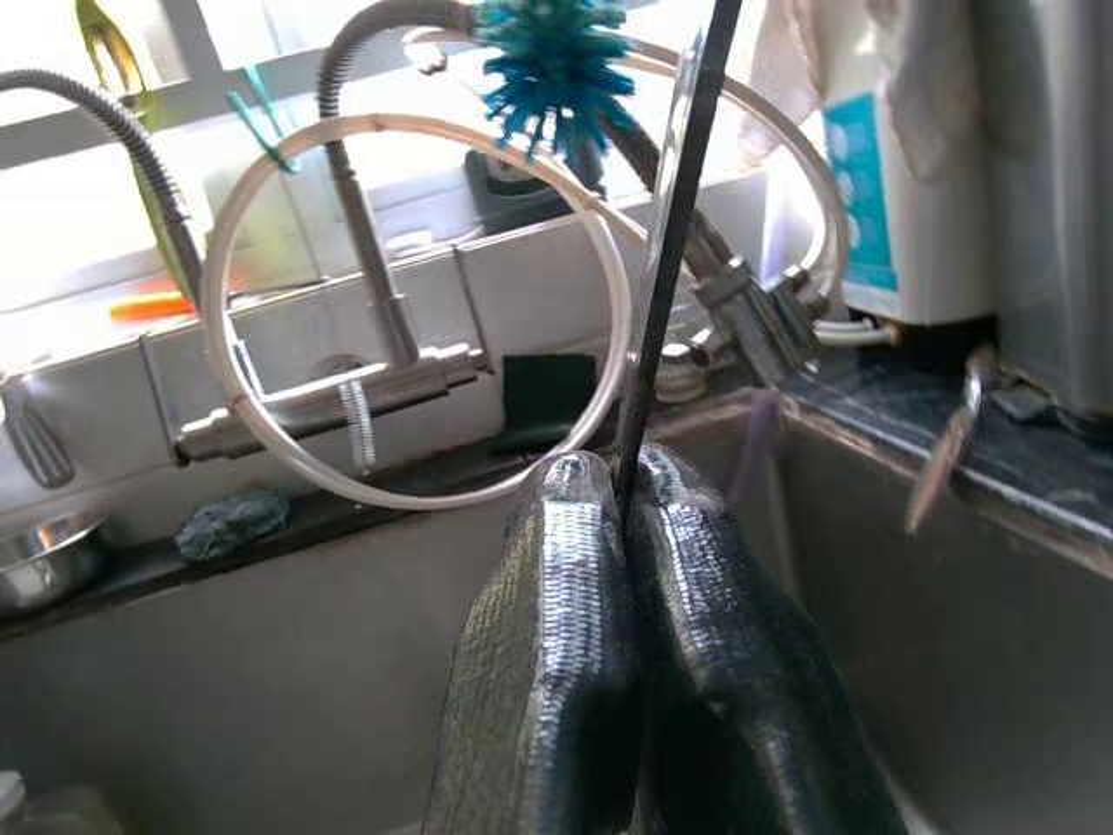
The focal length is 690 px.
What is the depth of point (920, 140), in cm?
31.0
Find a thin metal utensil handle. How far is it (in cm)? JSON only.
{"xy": [670, 247], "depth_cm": 7.5}
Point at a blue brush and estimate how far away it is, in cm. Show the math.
Position in the image: (559, 44)
Edge pixels: (505, 80), (632, 80)
Span in the image = 632 - 505 = 127 px
Actual span ≈ 4.7 cm
Distance from the camera = focal length · actual span / span in the image = 690 · 4.7 / 127 = 25.5 cm
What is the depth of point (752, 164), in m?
0.44
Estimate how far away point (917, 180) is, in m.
0.32
